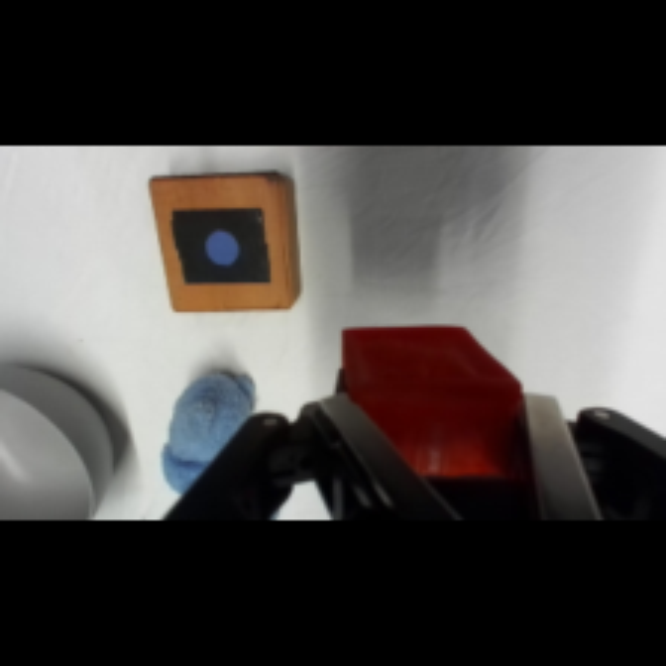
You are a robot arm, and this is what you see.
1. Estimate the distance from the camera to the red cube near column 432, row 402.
111 mm
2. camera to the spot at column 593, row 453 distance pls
104 mm
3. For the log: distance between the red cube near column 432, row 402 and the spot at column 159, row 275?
252 mm
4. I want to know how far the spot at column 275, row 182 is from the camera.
222 mm
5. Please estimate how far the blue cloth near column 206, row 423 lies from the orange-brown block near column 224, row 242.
125 mm
